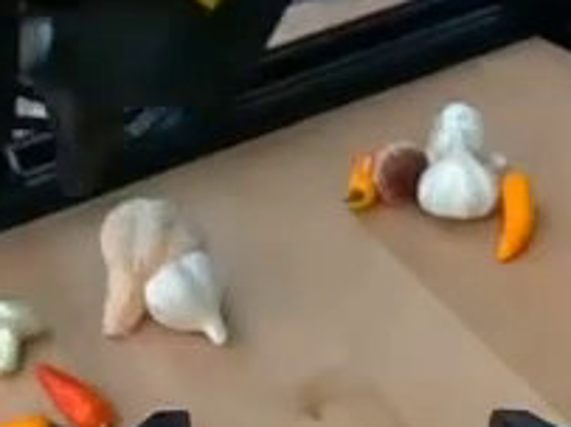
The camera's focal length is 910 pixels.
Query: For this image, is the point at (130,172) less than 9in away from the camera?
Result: Nope
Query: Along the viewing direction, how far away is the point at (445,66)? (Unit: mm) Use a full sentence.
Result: The range from the camera to the point at (445,66) is 569mm.
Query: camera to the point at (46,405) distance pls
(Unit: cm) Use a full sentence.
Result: The camera sees the point at (46,405) at a depth of 36.9cm.
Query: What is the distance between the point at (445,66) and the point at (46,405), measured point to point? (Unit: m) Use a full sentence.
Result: A straight line from the point at (445,66) to the point at (46,405) would be 0.326m long.
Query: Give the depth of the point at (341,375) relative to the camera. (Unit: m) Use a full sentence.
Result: The point at (341,375) has a depth from the camera of 0.355m.
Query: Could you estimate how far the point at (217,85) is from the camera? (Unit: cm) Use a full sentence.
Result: The point at (217,85) lies at roughly 29.9cm from the camera.
